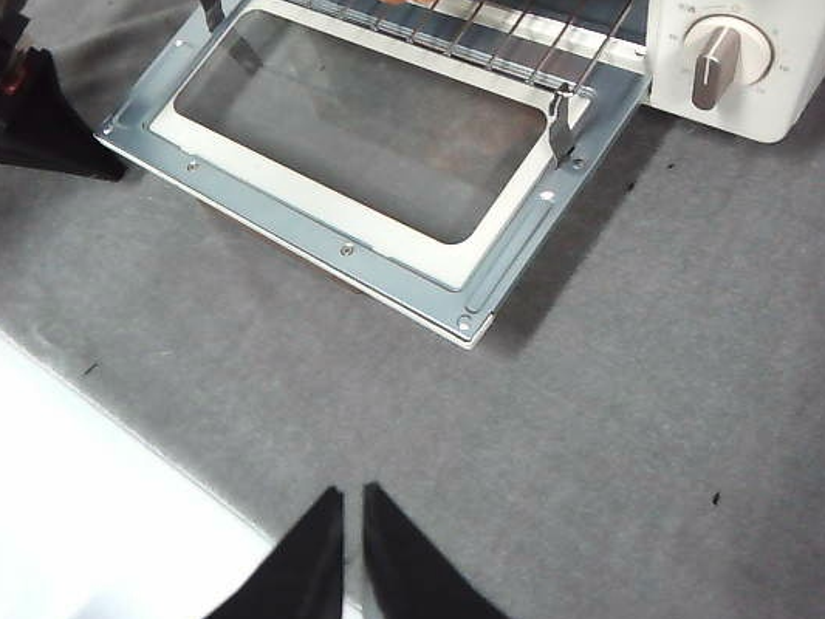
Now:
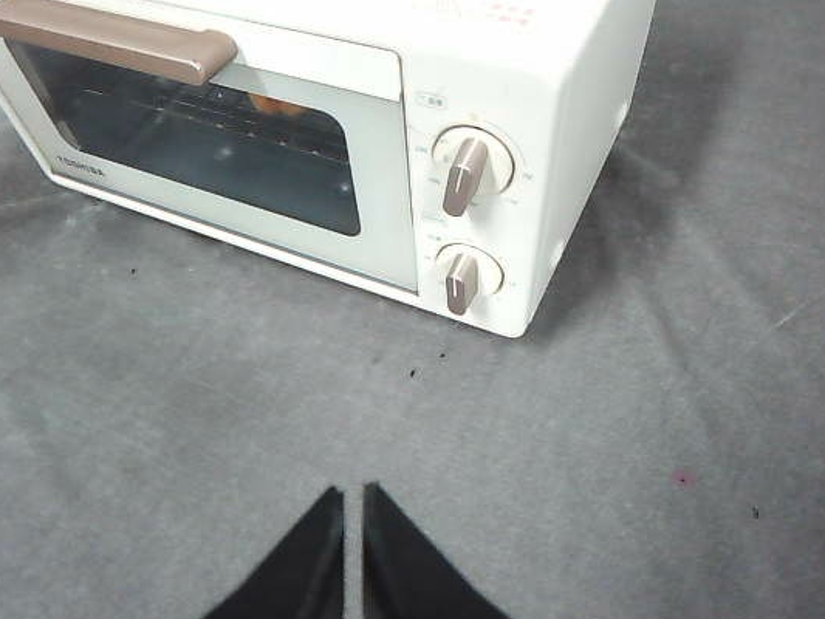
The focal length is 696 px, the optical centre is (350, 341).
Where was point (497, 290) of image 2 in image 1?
[761, 77]
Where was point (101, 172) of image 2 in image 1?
out of view
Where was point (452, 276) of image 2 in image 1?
[707, 56]
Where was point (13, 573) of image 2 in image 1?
[214, 363]
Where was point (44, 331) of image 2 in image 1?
[236, 135]
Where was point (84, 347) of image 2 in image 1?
[274, 151]
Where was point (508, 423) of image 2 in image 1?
[746, 247]
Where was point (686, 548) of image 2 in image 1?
out of view
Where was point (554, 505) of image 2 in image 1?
[793, 342]
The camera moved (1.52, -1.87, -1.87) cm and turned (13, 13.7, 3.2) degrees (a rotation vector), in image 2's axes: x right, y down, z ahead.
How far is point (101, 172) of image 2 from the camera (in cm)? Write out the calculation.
Same point in image 1: out of view, so can't triangulate
Estimated depth ≈ 49.7 cm
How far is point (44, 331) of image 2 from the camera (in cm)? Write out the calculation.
Same point in image 1: (236, 135)
Lens distortion: small
Without the rotation = (236, 135) rotated by (-13, -13.7, -3.2) degrees = (55, 302)
Parallax in y = 302 − 331 = -29 px
Pixels from centre = 302 − 341 = -39 px
Depth = (focal length × move down − pixels from centre × move ahead) ÷ parallax = (696 × (-1.87) − (-39) × (-1.87)) ÷ (-29) = (-1301.52 − 72.93) ÷ (-29) = -1374.45 ÷ (-29) = 47.4 cm
